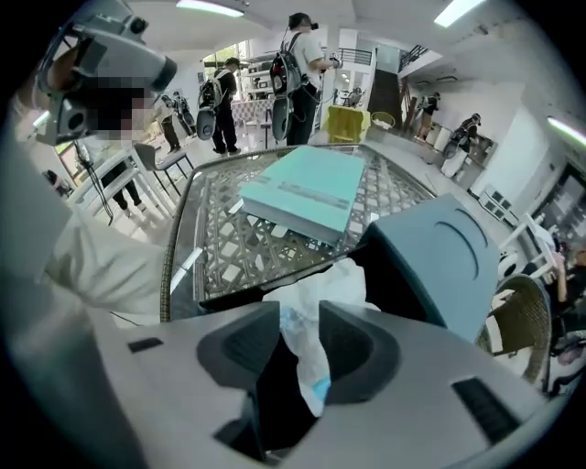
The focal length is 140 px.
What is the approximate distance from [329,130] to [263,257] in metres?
2.347

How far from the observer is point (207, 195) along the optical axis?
0.861ft

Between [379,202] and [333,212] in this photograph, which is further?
[379,202]

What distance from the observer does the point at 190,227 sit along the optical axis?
0.680ft

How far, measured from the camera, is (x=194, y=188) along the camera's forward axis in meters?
0.276

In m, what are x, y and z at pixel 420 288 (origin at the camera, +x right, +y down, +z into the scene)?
(0.099, 0.044, 0.086)

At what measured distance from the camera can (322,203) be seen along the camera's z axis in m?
0.187

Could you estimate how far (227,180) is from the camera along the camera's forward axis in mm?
295

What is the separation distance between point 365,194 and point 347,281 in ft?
0.772

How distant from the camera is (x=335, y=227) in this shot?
162mm

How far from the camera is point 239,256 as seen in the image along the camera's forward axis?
0.604 ft

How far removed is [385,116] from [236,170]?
12.221 feet

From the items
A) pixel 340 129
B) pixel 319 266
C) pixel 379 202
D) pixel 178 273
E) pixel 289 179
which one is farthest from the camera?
pixel 340 129

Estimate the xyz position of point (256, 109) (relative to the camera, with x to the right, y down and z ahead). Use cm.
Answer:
(-70.4, -214.6, 186.9)

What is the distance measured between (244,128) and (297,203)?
3996 mm

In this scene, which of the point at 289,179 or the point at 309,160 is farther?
the point at 309,160

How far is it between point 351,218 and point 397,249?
0.452ft

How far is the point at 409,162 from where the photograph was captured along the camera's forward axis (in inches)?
84.18

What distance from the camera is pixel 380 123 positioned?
2291 mm

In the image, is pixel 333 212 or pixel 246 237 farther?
pixel 246 237

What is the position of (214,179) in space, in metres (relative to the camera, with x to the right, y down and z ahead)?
(-0.203, -0.131, 0.298)

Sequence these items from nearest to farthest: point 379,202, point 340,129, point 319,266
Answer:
1. point 319,266
2. point 379,202
3. point 340,129

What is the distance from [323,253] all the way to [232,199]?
20.3cm
